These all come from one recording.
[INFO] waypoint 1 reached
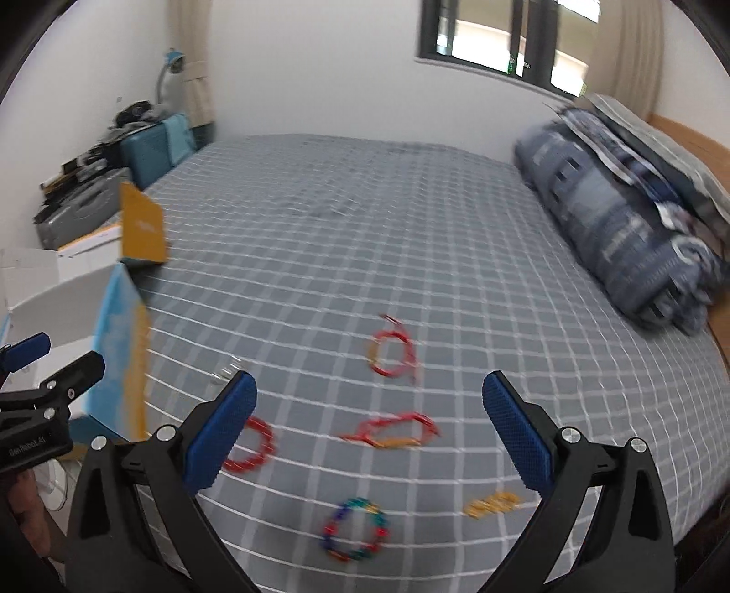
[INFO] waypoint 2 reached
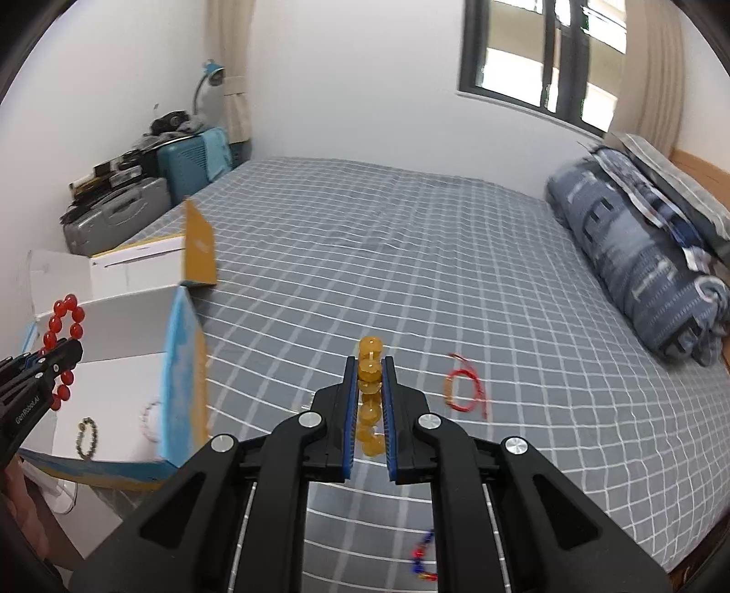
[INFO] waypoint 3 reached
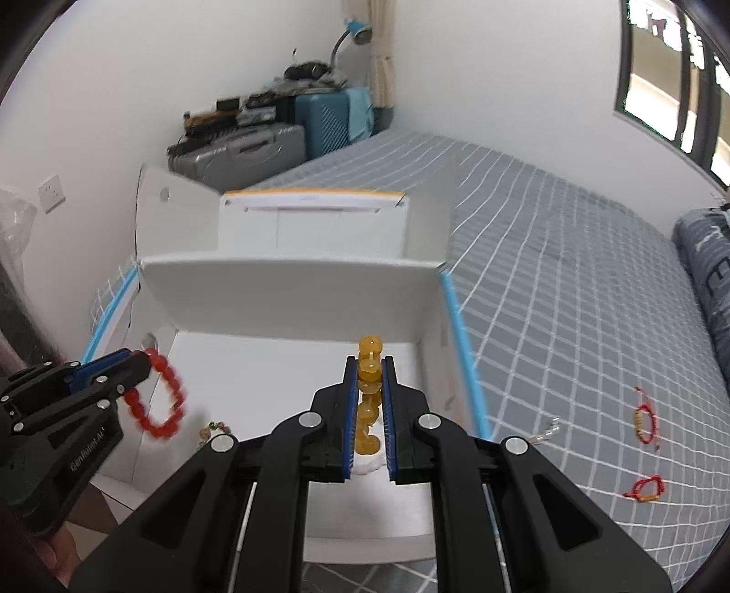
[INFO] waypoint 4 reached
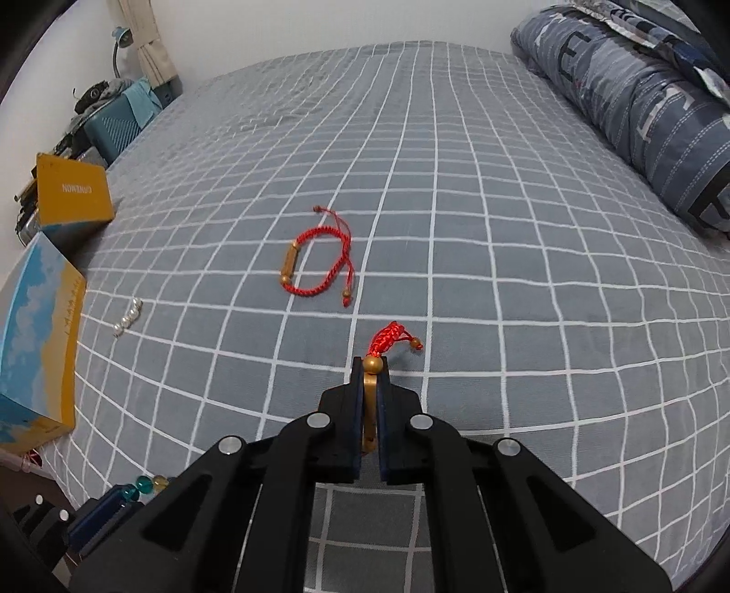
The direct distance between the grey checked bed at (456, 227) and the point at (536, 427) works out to 6.6 inches.
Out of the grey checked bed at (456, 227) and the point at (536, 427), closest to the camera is the point at (536, 427).
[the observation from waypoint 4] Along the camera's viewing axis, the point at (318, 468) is 2.5 inches out.
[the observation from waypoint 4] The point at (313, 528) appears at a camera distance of 4.6 inches.
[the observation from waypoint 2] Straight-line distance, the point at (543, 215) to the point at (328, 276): 34.9 inches.
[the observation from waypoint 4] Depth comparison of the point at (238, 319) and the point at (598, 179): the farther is the point at (598, 179).
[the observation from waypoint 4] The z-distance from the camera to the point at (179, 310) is 8.0 inches.
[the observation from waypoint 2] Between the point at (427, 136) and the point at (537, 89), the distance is 22.9 inches.
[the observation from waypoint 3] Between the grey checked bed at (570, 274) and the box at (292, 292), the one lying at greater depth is the grey checked bed.
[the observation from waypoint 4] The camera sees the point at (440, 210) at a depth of 9.6 inches.
